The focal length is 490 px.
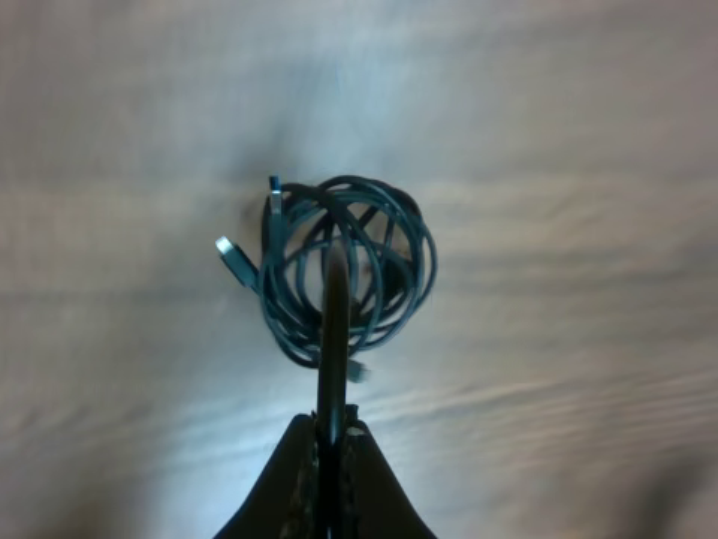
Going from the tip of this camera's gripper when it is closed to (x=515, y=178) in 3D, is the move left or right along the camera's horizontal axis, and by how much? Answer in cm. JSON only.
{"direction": "right", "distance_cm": 12.1}

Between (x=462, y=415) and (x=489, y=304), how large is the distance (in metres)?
0.10

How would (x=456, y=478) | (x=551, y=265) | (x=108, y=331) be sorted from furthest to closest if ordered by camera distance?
(x=456, y=478)
(x=551, y=265)
(x=108, y=331)

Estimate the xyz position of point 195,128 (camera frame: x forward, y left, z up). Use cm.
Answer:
(32.5, 11.1, 9.6)

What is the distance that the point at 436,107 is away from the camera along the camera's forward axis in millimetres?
346

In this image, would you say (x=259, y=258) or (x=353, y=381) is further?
(x=353, y=381)

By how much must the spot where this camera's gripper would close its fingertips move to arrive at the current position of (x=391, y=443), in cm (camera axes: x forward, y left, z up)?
(30.2, -3.1, -10.8)

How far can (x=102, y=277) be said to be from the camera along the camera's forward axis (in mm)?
335

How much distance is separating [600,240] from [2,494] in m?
0.50

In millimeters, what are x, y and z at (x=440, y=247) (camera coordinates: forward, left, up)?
(368, -60, 16)

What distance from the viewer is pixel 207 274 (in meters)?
0.35

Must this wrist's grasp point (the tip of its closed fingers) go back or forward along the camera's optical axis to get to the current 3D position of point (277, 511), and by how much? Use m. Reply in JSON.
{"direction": "back", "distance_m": 0.035}

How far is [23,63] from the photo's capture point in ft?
0.99

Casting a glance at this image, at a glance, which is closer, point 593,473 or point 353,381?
point 353,381

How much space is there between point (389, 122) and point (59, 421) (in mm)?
328

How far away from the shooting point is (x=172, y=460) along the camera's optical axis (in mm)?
372

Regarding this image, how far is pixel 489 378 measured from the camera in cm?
39.8

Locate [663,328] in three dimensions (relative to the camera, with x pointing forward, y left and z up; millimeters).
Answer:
(411, -251, -49)

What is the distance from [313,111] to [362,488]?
0.30m

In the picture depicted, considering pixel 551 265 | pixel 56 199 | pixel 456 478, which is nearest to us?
pixel 56 199

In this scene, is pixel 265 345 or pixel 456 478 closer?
pixel 265 345

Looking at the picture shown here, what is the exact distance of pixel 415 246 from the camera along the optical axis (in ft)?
1.12

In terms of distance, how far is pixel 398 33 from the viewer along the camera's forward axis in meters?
0.33

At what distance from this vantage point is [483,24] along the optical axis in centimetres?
34.0

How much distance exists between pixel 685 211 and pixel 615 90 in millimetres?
114

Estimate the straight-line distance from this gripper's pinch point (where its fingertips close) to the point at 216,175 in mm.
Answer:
274

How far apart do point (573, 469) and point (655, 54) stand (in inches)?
13.32
